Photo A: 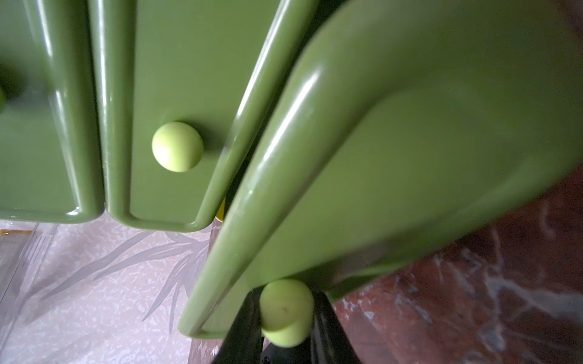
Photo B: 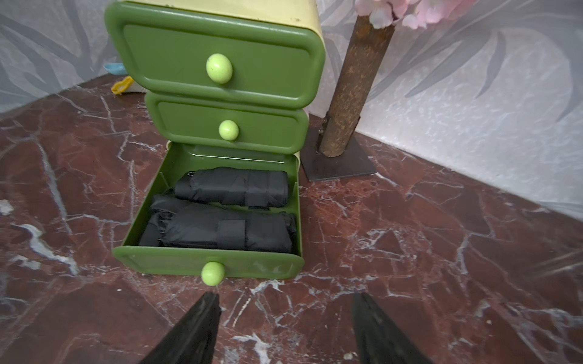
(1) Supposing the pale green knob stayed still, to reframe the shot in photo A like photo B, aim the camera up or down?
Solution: Up.
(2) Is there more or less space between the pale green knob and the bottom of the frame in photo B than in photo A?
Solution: Less.
